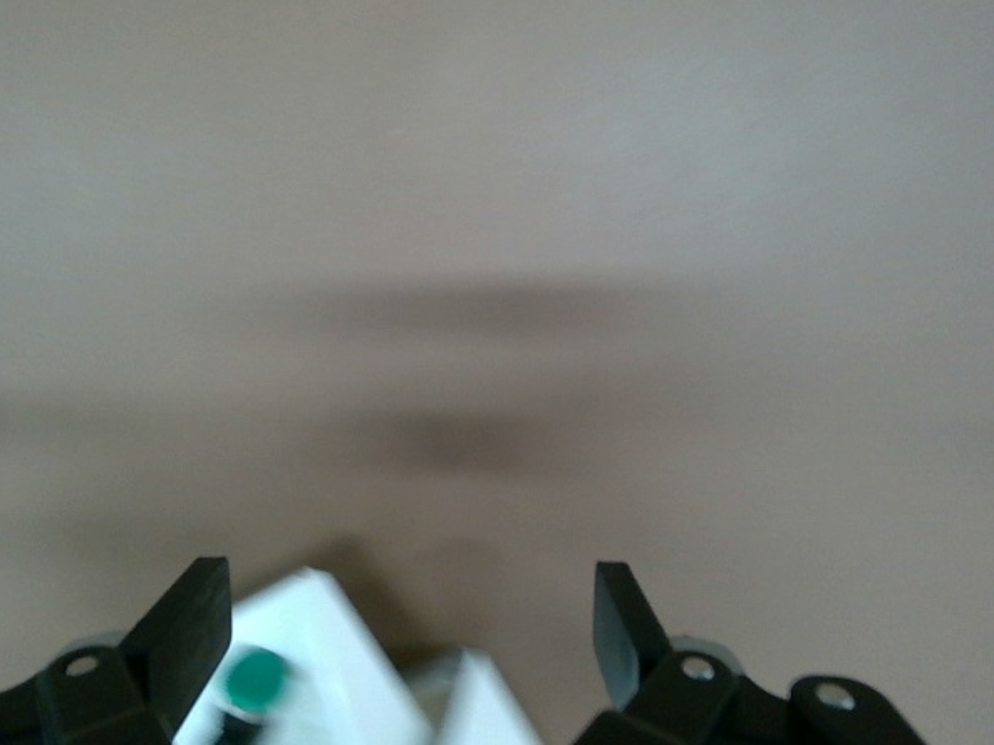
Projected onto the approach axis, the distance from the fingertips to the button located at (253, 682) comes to 18 cm.
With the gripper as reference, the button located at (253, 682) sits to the left.
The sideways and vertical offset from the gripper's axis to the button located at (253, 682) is 10 cm to the left and 15 cm down.
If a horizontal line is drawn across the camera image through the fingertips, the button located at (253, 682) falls below it.
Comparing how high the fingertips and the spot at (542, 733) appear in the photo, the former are higher.
